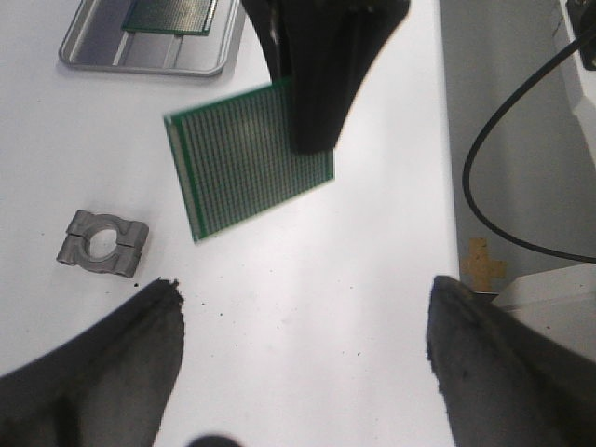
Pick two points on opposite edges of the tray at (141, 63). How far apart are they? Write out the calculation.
Actual size ≈ 15.2 cm
Opposite edges: (65, 38), (239, 38)
Size in the image = 239 - 65 = 174 px
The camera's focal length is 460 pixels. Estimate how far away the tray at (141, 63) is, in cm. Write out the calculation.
Depth = focal length × actual size / size in the image = 460 × 15.2 / 174 = 40.2 cm
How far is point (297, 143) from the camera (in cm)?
18.4
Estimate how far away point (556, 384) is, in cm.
6.7
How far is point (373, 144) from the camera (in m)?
0.352
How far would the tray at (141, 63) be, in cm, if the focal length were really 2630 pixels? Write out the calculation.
Depth = focal length × actual size / size in the image = 2630 × 15.2 / 174 = 229.7 cm
